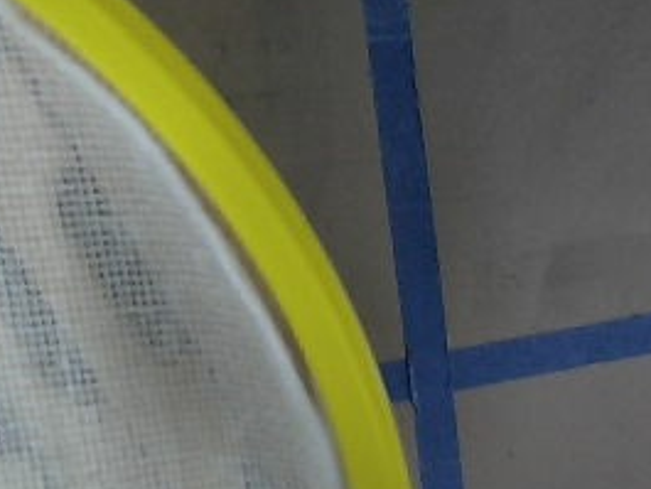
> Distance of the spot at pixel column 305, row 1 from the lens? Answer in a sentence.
It's 24.1 centimetres away.
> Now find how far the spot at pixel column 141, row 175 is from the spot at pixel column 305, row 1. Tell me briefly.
10.7 centimetres
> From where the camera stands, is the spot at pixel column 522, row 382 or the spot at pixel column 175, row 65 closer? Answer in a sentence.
Pretty sure it's the spot at pixel column 175, row 65.
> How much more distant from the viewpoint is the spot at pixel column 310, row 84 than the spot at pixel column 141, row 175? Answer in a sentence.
My estimate is 9.9 centimetres.
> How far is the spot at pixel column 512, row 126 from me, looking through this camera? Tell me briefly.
Estimated at 25.6 centimetres.
